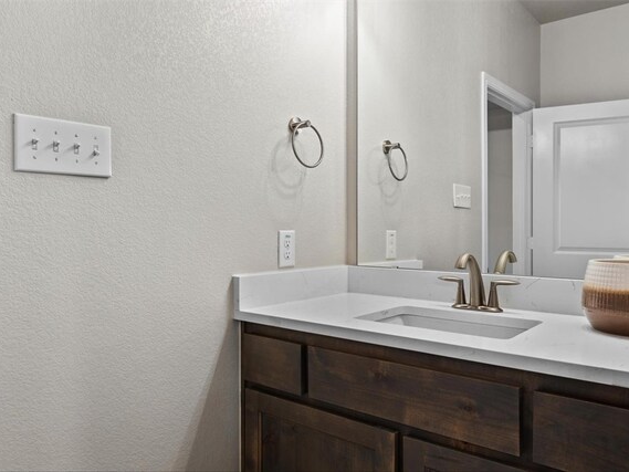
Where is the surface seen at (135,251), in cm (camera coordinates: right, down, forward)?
(-41, 4, 119)

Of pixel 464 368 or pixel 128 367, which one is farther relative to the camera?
pixel 128 367

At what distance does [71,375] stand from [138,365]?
0.16 meters

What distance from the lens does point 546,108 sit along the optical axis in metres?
1.38

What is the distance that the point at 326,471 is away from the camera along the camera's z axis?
122 centimetres

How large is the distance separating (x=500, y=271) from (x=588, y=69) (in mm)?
571

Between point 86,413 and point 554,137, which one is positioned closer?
point 86,413

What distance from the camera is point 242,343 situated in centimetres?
143

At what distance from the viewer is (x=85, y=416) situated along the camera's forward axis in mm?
1117

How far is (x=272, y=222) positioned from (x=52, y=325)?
2.18 feet

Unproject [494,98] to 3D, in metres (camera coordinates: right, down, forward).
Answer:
(0.52, -0.40, 1.50)

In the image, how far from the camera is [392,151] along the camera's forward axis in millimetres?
1749

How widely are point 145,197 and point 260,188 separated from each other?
1.22 feet

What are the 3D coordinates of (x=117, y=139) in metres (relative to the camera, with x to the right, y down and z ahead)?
(-0.44, -0.22, 1.15)

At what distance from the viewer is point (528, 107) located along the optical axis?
1.41 m

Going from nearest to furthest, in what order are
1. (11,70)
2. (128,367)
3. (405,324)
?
(11,70)
(128,367)
(405,324)

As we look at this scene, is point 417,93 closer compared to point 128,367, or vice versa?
point 128,367

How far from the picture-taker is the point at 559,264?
136 centimetres

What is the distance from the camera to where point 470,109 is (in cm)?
157

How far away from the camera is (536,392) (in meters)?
0.90

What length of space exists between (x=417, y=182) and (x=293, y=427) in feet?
2.80

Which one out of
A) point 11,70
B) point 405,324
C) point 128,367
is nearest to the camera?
point 11,70

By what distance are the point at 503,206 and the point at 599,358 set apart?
64 centimetres
